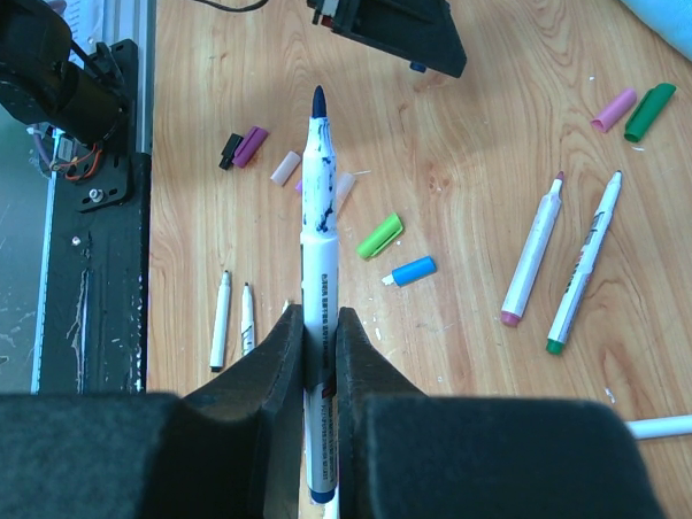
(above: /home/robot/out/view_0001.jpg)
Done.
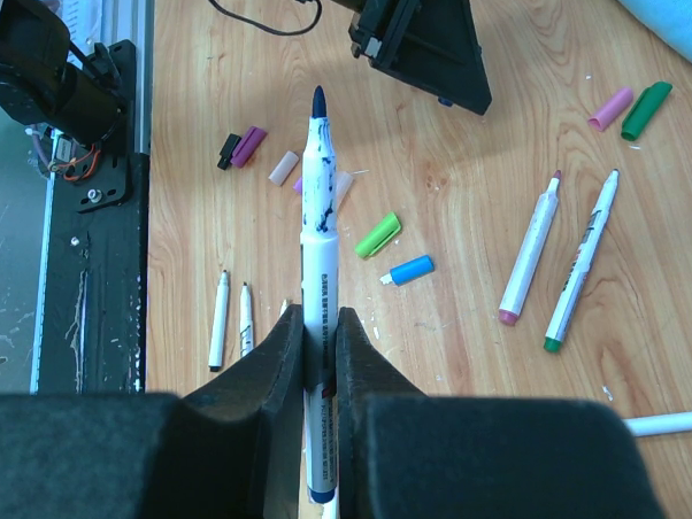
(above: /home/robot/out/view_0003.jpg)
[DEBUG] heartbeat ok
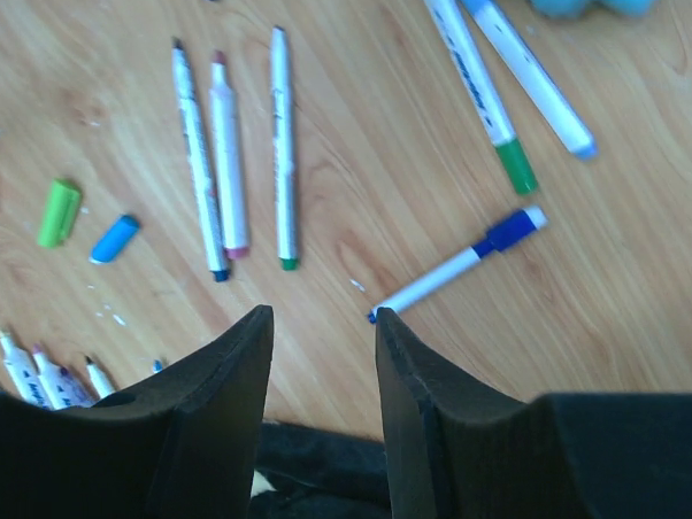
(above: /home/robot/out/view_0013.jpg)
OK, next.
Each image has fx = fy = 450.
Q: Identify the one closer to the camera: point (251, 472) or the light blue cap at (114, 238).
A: point (251, 472)
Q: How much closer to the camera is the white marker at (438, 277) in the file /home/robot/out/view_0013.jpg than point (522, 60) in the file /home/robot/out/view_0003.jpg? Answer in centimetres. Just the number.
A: 9.5
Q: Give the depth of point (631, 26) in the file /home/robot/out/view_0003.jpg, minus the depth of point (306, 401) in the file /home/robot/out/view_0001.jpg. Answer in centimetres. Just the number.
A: 19.9
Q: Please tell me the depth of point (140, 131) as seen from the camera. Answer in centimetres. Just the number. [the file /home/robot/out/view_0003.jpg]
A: 46.3
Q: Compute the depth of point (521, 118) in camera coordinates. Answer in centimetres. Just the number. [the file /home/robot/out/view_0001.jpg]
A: 33.4
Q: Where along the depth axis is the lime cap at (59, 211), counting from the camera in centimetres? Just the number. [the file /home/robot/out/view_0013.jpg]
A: 25.7
